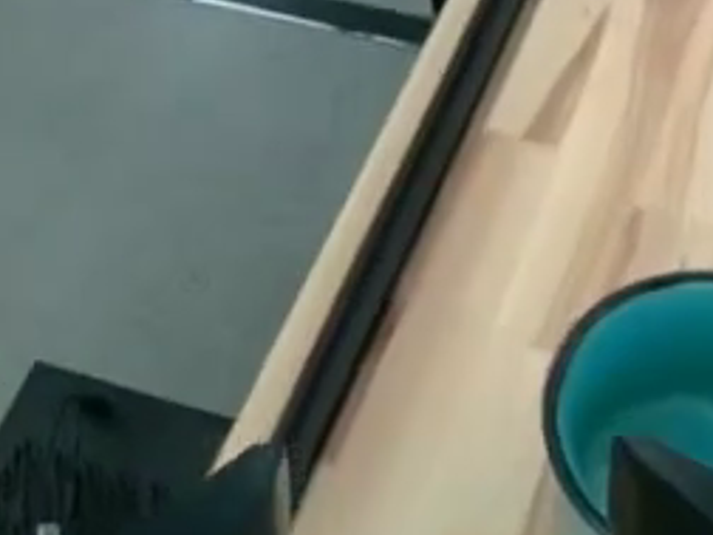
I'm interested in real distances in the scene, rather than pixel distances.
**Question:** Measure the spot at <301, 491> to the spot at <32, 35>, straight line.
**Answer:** 5.7 feet

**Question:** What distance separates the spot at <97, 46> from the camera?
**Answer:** 6.1 feet

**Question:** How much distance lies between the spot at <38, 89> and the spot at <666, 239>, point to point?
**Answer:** 5.3 feet

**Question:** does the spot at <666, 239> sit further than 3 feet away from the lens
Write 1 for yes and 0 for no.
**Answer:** 0

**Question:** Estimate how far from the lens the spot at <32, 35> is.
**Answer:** 6.3 feet

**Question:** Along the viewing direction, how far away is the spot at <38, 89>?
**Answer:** 6.0 feet

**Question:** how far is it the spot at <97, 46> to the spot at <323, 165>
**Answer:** 1.9 feet

